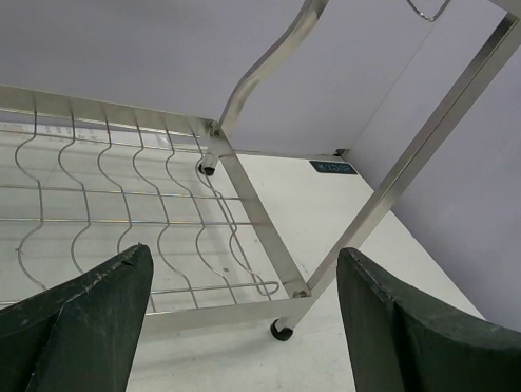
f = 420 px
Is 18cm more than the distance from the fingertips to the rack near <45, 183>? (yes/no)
No.
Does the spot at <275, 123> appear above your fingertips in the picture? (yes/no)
Yes.
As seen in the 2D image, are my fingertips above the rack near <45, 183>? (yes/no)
No.
